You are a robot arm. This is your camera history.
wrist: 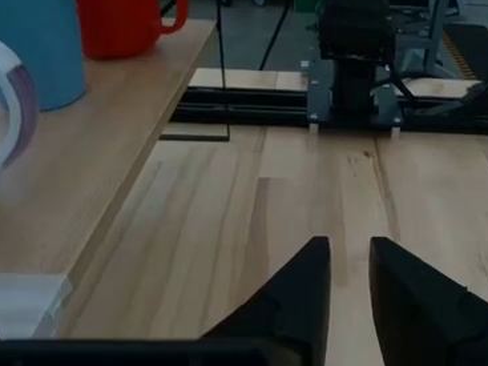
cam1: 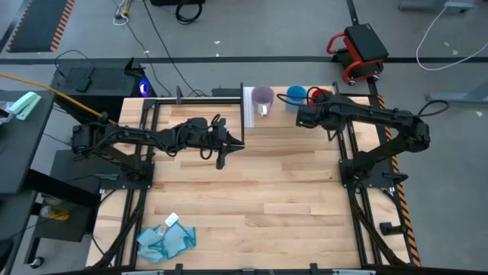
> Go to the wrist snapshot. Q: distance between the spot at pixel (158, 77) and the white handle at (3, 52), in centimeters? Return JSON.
{"value_cm": 18.5}
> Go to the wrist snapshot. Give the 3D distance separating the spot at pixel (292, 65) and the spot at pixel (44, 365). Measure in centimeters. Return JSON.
{"value_cm": 293.0}
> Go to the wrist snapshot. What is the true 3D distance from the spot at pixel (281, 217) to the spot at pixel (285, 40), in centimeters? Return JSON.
{"value_cm": 302.0}
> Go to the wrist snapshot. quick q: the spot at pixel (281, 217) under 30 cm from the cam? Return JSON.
{"value": false}
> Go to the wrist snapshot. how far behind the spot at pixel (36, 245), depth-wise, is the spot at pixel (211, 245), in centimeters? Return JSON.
{"value_cm": 19.8}
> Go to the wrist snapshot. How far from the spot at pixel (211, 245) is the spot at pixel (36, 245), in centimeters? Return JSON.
{"value_cm": 21.0}
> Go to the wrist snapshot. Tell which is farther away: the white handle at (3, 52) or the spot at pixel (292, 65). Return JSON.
{"value": "spot at pixel (292, 65)"}
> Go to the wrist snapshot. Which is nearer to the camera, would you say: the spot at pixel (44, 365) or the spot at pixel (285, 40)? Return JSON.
{"value": "spot at pixel (44, 365)"}
